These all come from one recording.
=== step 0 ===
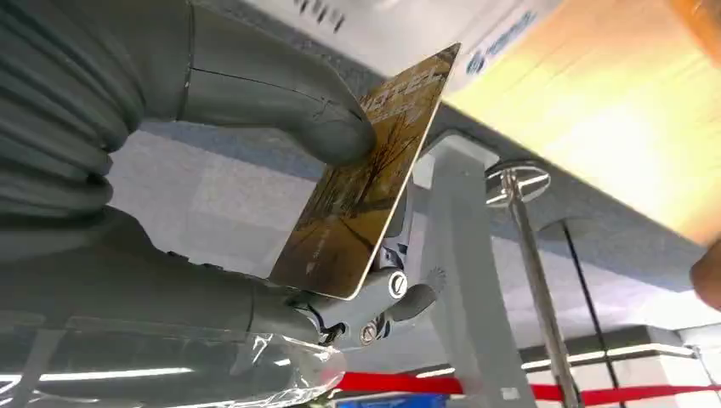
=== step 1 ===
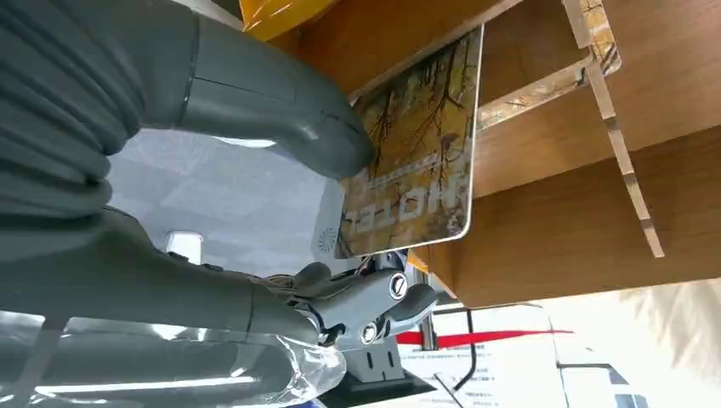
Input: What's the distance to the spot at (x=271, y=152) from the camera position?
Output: 1.75 m, roughly.
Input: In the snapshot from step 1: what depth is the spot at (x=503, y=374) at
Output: Looks like 4.97 m.
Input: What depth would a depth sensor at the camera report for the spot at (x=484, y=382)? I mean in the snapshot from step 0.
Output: Around 1.00 m.
